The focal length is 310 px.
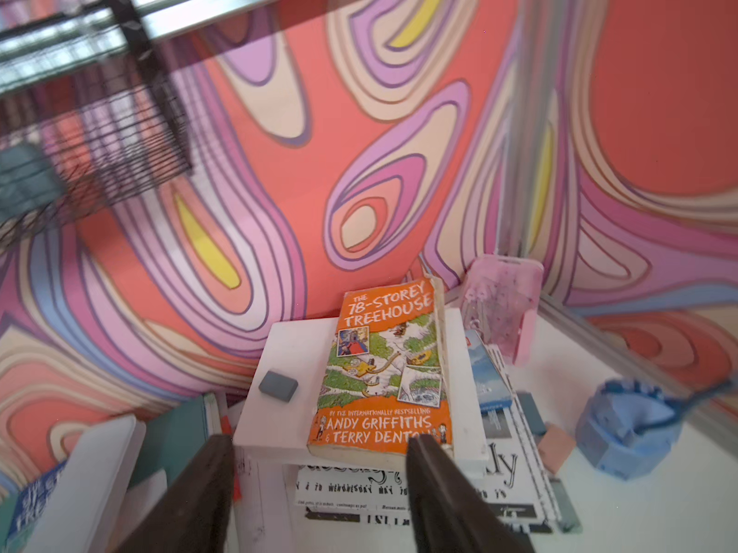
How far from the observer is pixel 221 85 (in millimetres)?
297

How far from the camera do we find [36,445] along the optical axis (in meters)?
0.380

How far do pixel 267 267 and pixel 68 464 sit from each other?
1.140 ft

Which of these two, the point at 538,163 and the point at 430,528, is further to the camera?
the point at 538,163

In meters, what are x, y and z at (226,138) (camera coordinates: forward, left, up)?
(0.319, 0.157, 0.140)

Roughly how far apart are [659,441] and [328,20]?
473mm

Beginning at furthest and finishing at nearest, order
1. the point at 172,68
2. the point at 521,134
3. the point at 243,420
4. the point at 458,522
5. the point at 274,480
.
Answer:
the point at 521,134
the point at 274,480
the point at 243,420
the point at 172,68
the point at 458,522

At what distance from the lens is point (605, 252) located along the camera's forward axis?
0.479 m

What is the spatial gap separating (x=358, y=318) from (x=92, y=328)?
337 mm

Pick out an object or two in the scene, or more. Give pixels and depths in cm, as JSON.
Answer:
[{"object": "orange paperback", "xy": [381, 373], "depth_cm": 33.1}]

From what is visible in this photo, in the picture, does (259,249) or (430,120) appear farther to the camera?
(430,120)

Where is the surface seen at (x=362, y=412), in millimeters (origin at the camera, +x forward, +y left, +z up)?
(304, 9, -124)

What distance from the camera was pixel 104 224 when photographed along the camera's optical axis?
301 mm

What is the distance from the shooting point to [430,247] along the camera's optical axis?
0.525 metres

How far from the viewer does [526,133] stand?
0.487 metres

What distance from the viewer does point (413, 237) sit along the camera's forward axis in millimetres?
500

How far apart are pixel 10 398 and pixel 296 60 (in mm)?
529

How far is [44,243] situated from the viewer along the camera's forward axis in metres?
0.284
